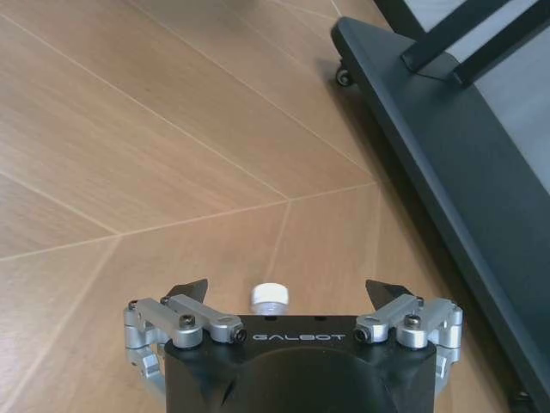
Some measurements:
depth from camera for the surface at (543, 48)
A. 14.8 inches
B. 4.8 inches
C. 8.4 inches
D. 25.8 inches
D. 25.8 inches
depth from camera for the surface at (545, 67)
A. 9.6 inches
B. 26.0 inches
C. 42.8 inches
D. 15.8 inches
B. 26.0 inches
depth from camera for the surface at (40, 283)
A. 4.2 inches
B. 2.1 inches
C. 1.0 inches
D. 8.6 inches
D. 8.6 inches
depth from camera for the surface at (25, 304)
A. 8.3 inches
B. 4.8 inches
A. 8.3 inches
